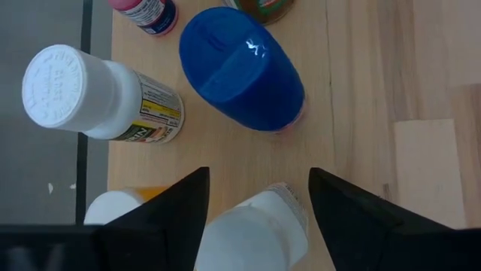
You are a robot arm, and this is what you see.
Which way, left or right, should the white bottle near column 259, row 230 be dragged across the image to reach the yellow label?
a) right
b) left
b
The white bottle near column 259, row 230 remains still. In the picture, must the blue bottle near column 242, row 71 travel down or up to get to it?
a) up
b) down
b
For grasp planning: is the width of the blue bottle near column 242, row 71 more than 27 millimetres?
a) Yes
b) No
a
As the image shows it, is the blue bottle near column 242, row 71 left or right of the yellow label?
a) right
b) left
a
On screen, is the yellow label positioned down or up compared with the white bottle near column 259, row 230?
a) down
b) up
b
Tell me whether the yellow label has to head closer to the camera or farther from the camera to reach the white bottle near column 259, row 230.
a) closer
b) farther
a
